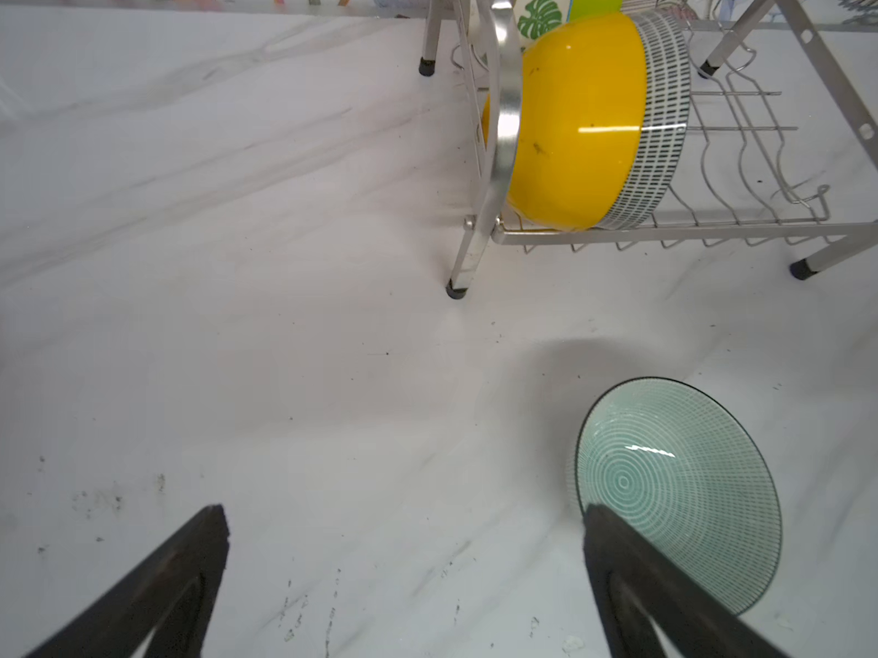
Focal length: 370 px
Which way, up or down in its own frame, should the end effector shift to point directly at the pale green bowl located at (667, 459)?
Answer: down
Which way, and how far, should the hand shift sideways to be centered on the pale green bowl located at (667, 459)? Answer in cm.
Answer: right 18.0
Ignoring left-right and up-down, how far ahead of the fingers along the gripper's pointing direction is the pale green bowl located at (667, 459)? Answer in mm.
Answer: 123
